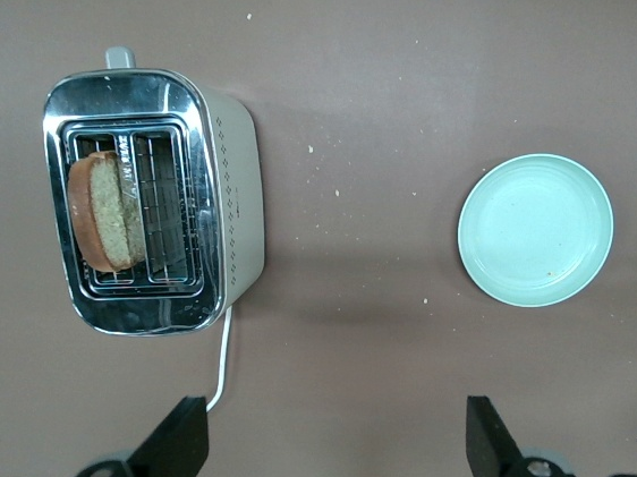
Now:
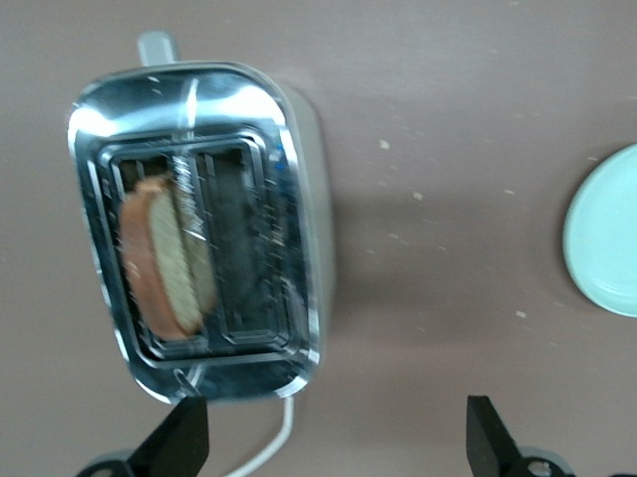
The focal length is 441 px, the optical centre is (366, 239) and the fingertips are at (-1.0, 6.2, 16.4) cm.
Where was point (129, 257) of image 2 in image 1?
[72, 202]
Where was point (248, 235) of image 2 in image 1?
[175, 201]
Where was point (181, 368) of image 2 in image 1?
[113, 302]
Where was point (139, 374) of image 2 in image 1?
[80, 306]
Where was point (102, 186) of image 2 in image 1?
[64, 155]
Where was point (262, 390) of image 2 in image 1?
[175, 324]
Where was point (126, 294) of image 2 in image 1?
[73, 237]
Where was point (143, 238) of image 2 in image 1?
[85, 189]
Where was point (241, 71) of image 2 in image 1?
[171, 76]
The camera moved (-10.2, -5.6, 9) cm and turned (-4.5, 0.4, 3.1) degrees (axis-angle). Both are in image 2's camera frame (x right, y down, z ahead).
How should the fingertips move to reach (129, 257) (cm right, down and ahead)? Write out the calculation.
Match in image 1: (72, 202)
Lens distortion: small
With the camera's turn undone = (72, 202) rotated by (4.5, -0.4, -3.1) degrees = (63, 183)
Parallax in y = 183 - 257 = -74 px
Pixels from centre = 183 - 239 = -56 px
Depth = (focal length * move down - pixels from centre * move ahead) / parallax = (441 * (-5.6) - (-56) * 9) / (-74) = (-2469.6 - (-504)) / (-74) = -1965.6 / (-74) = 26.6 cm
Right of the camera = (x - centre x) * depth / focal length = (129 - 366) * 26.6 / 441 = -14.3 cm
Down from the camera = (y - centre y) * depth / focal length = (257 - 239) * 26.6 / 441 = 1.1 cm
Offset = (right, down, depth) - fingertips = (-14.3, 1.1, 26.6) - (-1.0, 6.2, 16.4) = (-13.3, -5.1, 10.2) cm
Between the fingers? no
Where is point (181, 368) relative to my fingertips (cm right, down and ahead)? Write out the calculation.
Match in image 1: (113, 302)
Lens distortion: small
With the camera's turn undone = (113, 302) rotated by (4.5, -0.4, -3.1) degrees = (114, 281)
Parallax in y = 281 - 368 = -87 px
Pixels from centre = 281 - 239 = 42 px
Depth = (focal length * move down - pixels from centre * move ahead) / parallax = (441 * (-5.6) - 42 * 9) / (-87) = (-2469.6 - 378) / (-87) = -2847.6 / (-87) = 32.7 cm
Right of the camera: about -13.9 cm
Down from the camera: about 9.7 cm
Offset = (right, down, depth) - fingertips = (-13.9, 9.7, 32.7) - (-1.0, 6.2, 16.4) = (-12.9, 3.5, 16.3) cm
Between the fingers? no
